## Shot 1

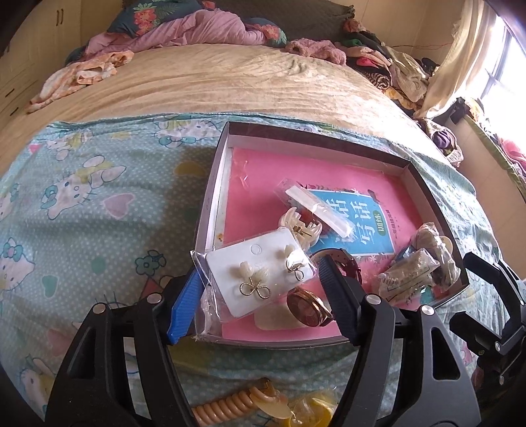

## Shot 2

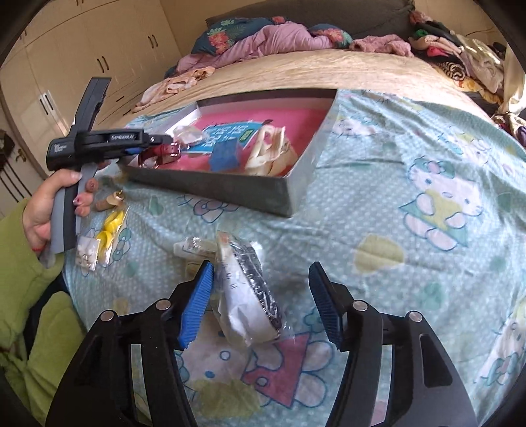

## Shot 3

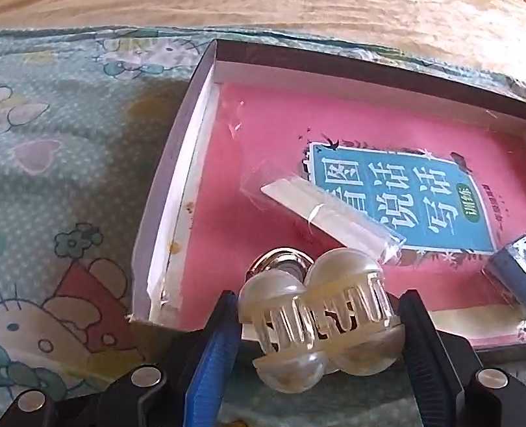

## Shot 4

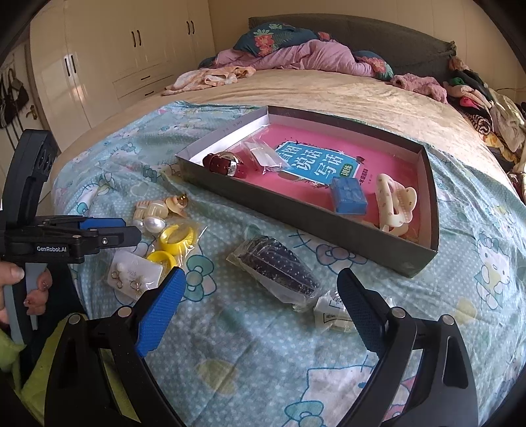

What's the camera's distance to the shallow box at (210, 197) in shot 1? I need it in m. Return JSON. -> {"estimate_m": 0.164}
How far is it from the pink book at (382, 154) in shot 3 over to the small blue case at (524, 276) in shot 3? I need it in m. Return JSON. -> {"estimate_m": 0.130}
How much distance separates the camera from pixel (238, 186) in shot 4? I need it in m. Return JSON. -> {"estimate_m": 0.192}
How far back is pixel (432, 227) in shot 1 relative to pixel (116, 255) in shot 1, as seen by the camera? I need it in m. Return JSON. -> {"estimate_m": 0.029}
